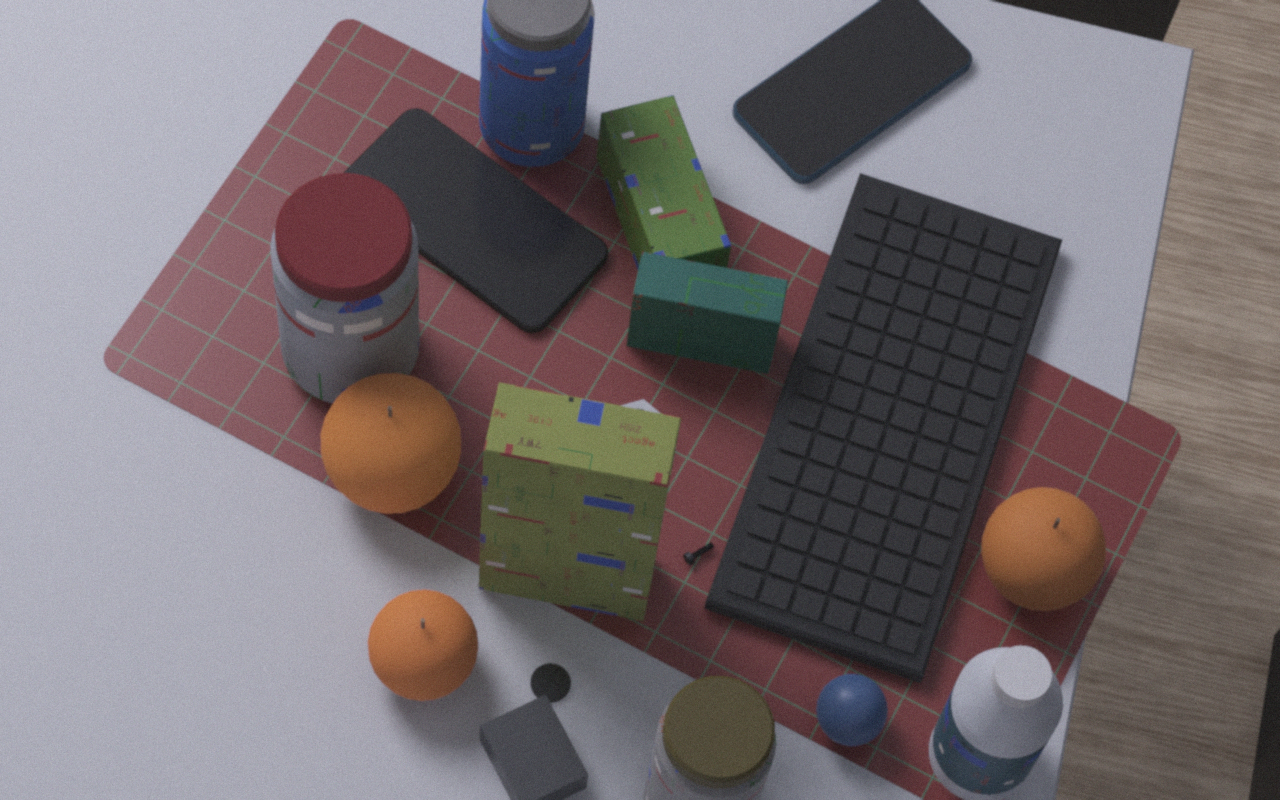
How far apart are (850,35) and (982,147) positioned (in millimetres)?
110

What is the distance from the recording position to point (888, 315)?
1.70 m

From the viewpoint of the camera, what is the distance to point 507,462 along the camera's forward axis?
1.46 metres

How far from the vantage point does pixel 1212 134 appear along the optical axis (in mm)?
2827

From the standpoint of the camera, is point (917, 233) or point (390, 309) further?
point (917, 233)

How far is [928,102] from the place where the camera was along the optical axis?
178.5cm

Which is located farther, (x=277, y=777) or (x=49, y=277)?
(x=49, y=277)

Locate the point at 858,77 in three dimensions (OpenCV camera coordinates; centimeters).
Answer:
(13.7, -20.2, 178.0)

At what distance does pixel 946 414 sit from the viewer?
1.68 metres

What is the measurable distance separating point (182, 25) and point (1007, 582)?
0.62m

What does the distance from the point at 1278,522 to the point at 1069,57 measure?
0.96 m

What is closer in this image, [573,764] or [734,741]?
[734,741]

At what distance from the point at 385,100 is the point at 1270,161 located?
131.7cm

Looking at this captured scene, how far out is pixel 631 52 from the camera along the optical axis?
1.79m

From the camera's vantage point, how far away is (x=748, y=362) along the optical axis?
66.32 inches

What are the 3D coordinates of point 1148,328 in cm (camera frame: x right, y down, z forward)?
(48.7, -6.8, 272.7)

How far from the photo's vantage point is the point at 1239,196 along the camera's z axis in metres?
2.80
